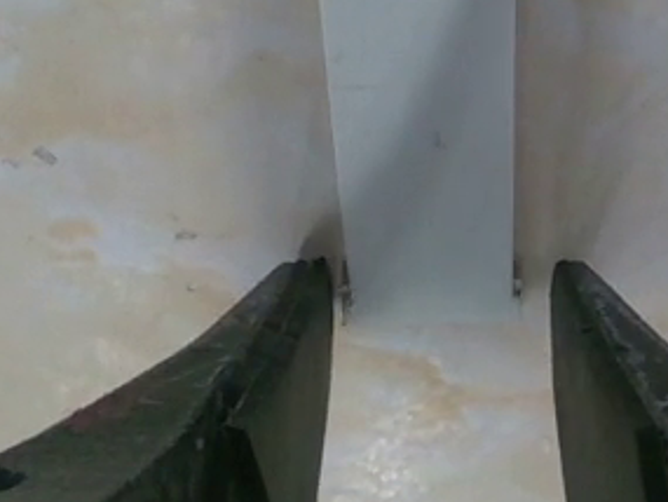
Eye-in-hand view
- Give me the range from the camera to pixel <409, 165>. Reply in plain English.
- The camera is 14.1 cm from pixel <409, 165>.
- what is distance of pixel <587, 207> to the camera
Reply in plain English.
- Depth: 14.3 cm.
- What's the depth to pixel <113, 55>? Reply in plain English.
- Close to 13.3 cm.
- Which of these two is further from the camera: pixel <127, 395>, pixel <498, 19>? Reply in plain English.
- Pixel <498, 19>.
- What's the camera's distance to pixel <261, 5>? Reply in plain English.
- The depth is 12.7 cm.
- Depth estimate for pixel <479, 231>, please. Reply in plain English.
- Pixel <479, 231> sits about 14.7 cm away.
